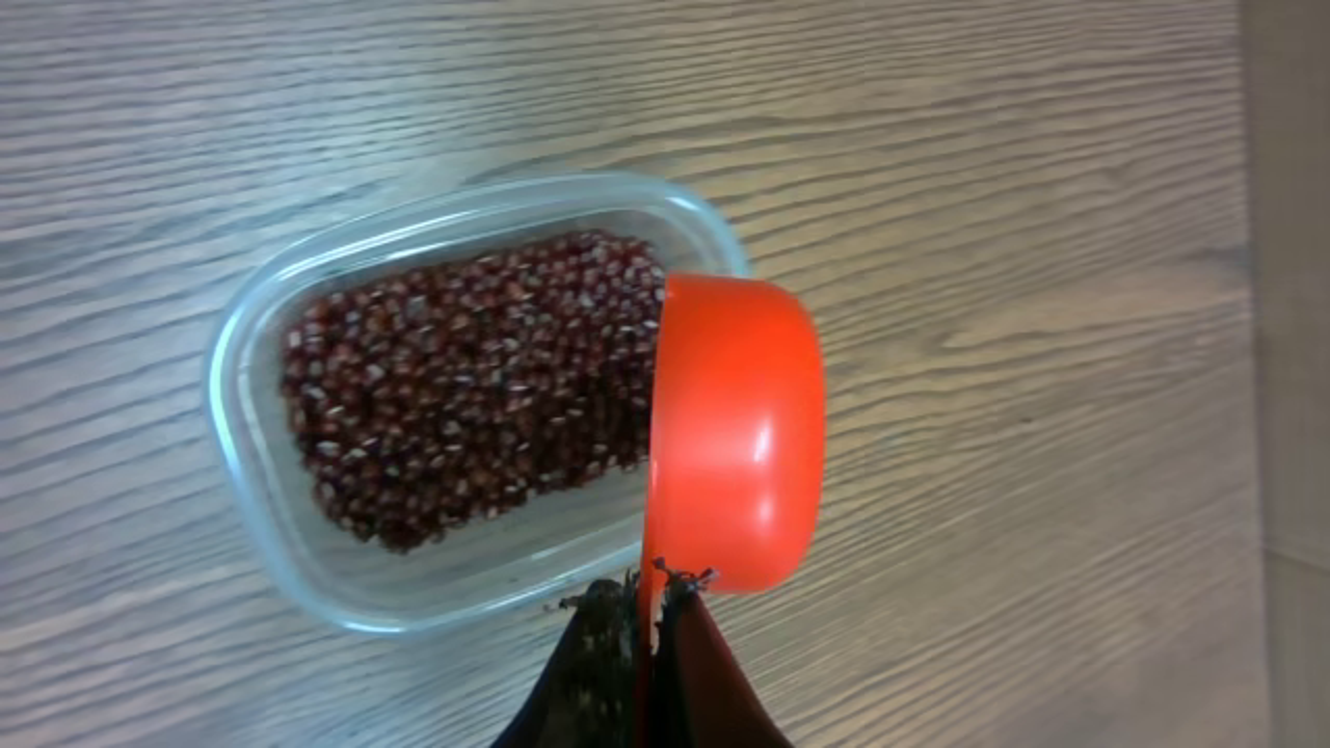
The scoop — real length, in centimeters? A rough figure will do. Tell me briefly.
Answer: 6 cm, roughly.
Is it the tub or the scoop that's farther from the camera? Tell me briefly.
Answer: The tub, I'd say.
